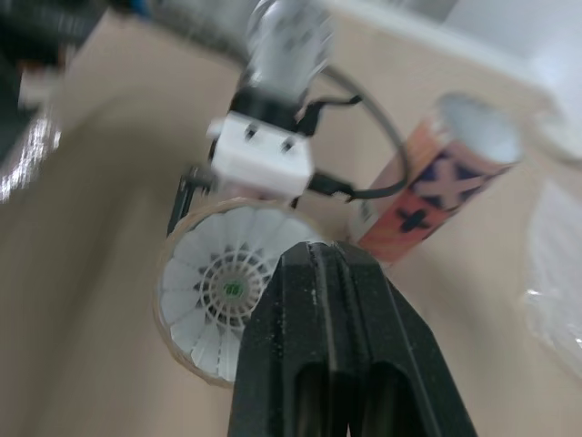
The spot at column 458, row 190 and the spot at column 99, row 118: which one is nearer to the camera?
The spot at column 458, row 190.
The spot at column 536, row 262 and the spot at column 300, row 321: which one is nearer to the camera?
The spot at column 300, row 321.
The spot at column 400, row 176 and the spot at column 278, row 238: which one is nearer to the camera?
The spot at column 278, row 238.
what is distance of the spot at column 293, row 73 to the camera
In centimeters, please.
The depth is 22.9 centimeters.
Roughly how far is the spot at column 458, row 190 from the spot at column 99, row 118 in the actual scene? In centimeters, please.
About 31.1 centimeters.
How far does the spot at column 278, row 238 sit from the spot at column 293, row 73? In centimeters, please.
Somewhere around 13.0 centimeters.
